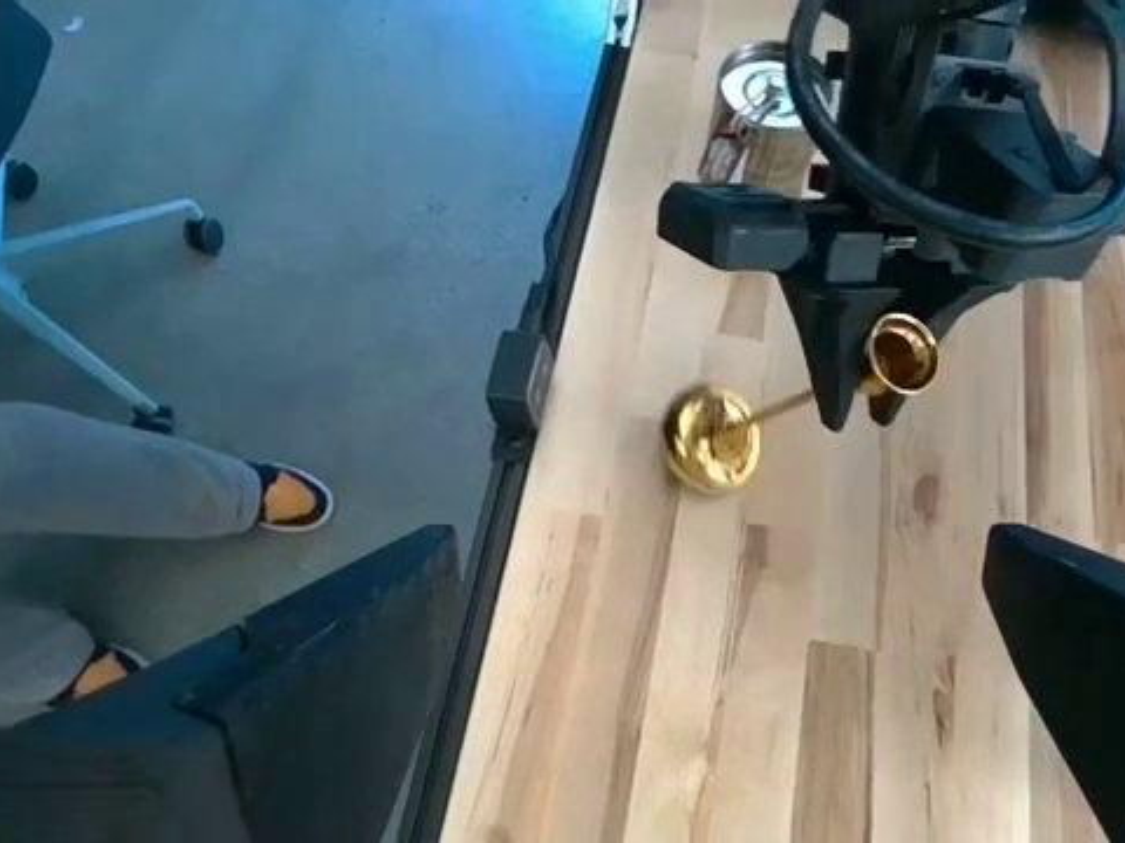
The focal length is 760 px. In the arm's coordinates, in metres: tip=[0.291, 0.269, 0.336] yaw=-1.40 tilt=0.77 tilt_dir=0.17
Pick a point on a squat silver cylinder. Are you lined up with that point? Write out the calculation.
Squat silver cylinder: pixel (758, 151)
Going straight down, the gripper lands at: (684, 699)
Error right in the picture ≈ 0.049 m
Error up in the picture ≈ 0.332 m
Picture right, in the arm's axes = (cos(yaw), sin(yaw)) = (cos(-1.40), sin(-1.40)) = (0.170, -0.985)
Picture up, in the arm's axes = (-sin(yaw), cos(yaw)) = (0.985, 0.170)
Move = error right × picture right + error up × picture up = 0.049 × (0.170, -0.985) + 0.332 × (0.985, 0.170) = (0.335, 0.008) m
Target = tip + move = (0.291, 0.269) + (0.335, 0.008) = (0.626, 0.277) m
Distance to move = √(0.335² + 0.008²) = 0.335 m
Lined up (within 0.02 m)? 0.335 ≥ 0.02, so no
